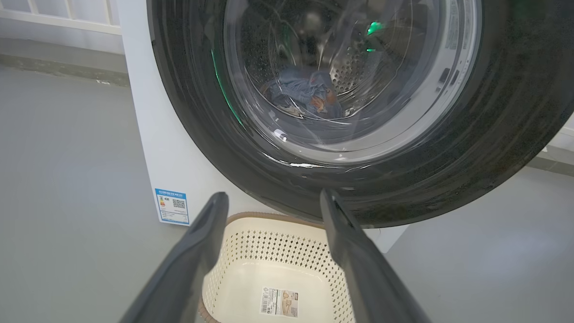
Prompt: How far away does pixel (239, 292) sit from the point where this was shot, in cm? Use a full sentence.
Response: Pixel (239, 292) appears at a camera distance of 46.4 cm.

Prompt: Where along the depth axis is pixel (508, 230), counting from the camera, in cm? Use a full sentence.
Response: The depth of pixel (508, 230) is 75.8 cm.

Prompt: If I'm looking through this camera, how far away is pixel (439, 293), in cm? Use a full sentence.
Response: The camera sees pixel (439, 293) at a depth of 54.1 cm.

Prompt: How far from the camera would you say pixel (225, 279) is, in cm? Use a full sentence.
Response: The camera depth at pixel (225, 279) is 47.2 cm.

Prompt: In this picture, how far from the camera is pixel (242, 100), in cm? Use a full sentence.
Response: From where the picture was taken, pixel (242, 100) is about 35.3 cm away.

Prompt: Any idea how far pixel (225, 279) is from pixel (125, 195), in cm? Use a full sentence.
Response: The direct distance between pixel (225, 279) and pixel (125, 195) works out to 33.7 cm.

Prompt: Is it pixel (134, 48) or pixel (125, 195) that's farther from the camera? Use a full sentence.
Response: Checking pixel (134, 48) against pixel (125, 195), the farther from the camera turns out to be pixel (125, 195).

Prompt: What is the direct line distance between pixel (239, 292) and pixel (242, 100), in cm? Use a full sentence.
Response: Going straight from pixel (239, 292) to pixel (242, 100) covers 36.8 cm.

